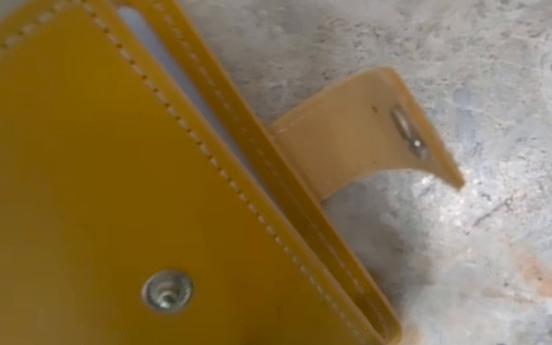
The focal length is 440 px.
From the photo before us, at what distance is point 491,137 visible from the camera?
10.1cm

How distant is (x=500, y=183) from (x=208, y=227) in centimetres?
7.1

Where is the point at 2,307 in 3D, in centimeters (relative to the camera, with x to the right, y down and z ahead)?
(-4.4, 2.0, 8.9)

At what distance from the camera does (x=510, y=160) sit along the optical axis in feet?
0.34

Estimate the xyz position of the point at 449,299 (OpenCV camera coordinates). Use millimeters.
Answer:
(47, 32, 115)

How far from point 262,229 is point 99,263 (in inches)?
1.09

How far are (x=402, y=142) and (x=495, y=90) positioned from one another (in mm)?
26

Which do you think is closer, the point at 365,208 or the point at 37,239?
the point at 37,239

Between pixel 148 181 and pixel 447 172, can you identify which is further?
pixel 447 172

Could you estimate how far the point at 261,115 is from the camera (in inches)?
4.02

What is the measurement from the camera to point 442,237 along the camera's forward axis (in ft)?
0.36

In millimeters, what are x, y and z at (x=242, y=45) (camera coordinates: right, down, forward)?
(-7, -26, 98)

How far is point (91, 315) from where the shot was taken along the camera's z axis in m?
0.09

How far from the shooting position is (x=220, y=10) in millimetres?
96

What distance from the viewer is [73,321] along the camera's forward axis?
91 millimetres

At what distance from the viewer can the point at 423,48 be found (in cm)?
9.5

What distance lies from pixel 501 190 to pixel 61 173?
0.09 metres

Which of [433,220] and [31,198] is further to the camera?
[433,220]

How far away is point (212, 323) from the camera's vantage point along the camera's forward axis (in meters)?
0.09

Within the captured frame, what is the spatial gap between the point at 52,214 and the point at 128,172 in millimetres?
13
